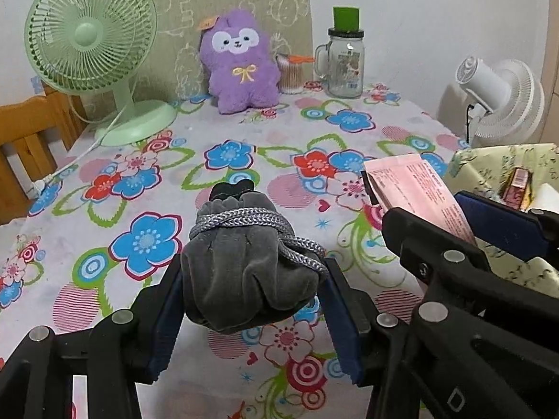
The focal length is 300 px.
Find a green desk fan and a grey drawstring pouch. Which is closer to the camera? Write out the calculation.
Green desk fan: pixel (91, 25), depth ≈ 32.9 cm
Grey drawstring pouch: pixel (239, 284), depth ≈ 9.8 cm
Depths: 9.8 < 32.9
Closer: grey drawstring pouch
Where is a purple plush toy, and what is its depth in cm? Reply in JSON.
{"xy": [244, 74], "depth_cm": 51.6}
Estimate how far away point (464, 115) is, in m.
0.793
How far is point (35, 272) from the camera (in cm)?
26.5
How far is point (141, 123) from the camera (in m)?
0.507
